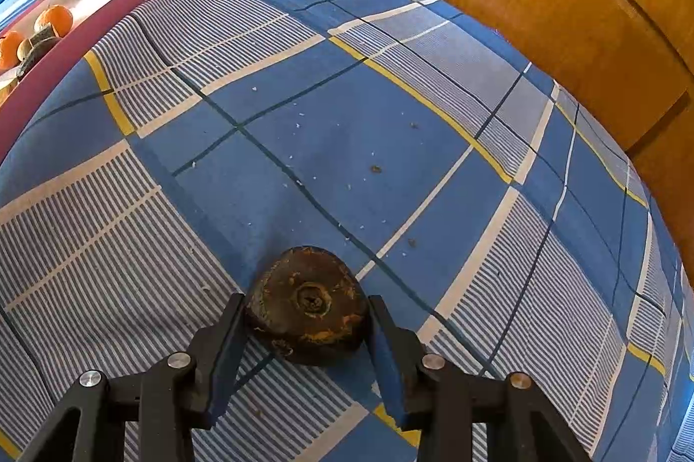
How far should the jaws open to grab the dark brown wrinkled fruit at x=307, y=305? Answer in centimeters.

4.1

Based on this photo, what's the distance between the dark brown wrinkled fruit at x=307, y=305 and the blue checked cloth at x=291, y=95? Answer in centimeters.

12.3

